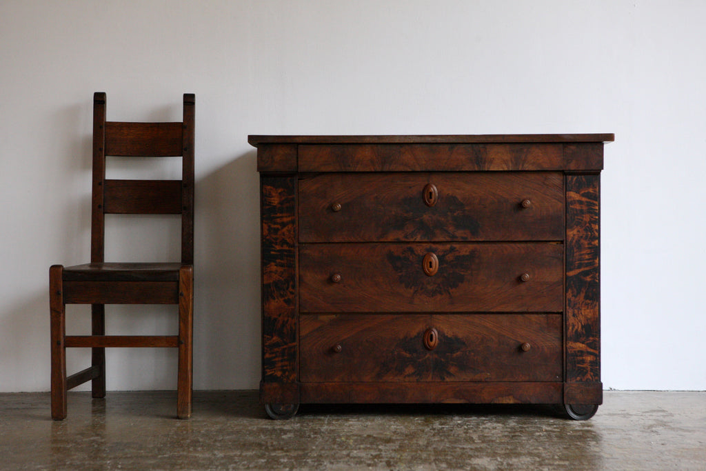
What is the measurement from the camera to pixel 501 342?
196 cm

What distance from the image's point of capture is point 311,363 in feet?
6.46

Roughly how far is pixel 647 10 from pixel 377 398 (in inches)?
79.7

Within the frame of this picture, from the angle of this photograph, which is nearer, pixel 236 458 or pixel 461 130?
pixel 236 458

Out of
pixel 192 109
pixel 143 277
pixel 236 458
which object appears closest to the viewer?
pixel 236 458

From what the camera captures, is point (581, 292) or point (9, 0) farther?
point (9, 0)

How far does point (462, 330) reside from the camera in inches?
77.1

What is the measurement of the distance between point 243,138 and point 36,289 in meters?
1.14

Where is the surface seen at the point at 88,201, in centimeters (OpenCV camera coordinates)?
(-117, -15, 243)

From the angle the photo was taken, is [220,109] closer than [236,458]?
No

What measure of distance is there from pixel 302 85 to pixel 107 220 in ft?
3.44

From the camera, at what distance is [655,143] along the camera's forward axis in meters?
2.40

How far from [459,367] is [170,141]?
1478 millimetres

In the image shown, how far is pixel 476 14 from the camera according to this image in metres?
2.42

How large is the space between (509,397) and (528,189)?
0.74 metres

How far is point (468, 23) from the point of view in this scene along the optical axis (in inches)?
95.3

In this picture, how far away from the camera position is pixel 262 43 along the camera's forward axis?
7.95 ft

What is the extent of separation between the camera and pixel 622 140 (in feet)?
7.90

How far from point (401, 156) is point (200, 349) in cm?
126

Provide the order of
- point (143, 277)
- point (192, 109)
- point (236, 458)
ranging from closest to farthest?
point (236, 458), point (143, 277), point (192, 109)

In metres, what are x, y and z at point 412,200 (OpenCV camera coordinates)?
(0.21, -0.13, 1.96)

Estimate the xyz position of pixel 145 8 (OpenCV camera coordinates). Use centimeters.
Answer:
(-92, -100, 243)

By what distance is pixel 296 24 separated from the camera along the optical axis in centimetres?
242
